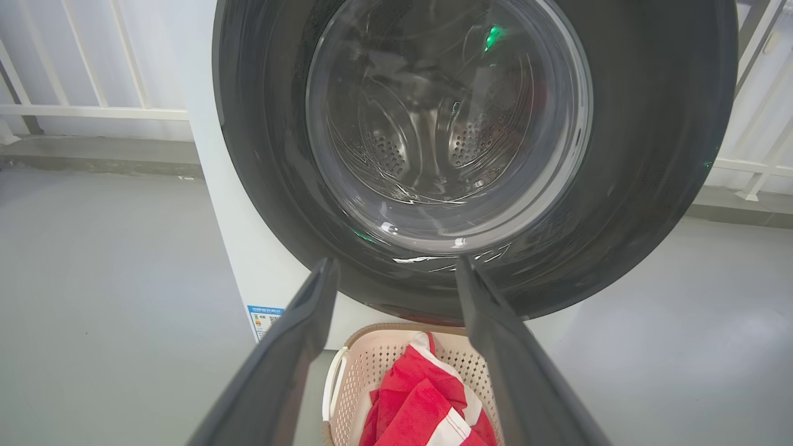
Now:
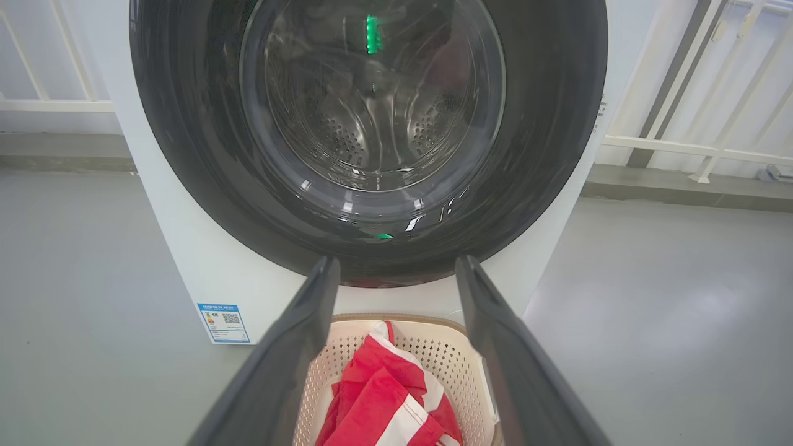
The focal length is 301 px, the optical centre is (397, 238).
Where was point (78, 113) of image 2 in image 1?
[132, 120]
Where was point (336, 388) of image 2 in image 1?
[374, 396]
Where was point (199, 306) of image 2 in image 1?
[249, 308]
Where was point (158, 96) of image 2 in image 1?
[232, 106]
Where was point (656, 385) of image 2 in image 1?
[705, 413]
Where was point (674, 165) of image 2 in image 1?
[719, 181]
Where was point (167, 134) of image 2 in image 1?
[236, 143]
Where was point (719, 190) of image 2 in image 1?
[769, 208]
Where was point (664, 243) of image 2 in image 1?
[711, 263]
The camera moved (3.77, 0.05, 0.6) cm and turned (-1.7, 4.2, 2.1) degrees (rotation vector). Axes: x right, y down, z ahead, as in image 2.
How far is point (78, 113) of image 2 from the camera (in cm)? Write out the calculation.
Match in image 1: (132, 120)
Lens distortion: too large to triangulate
Estimated depth ~ 117.3 cm
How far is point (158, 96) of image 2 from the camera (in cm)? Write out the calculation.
Match in image 1: (232, 106)
Lens distortion: too large to triangulate
Estimated depth ~ 30.3 cm
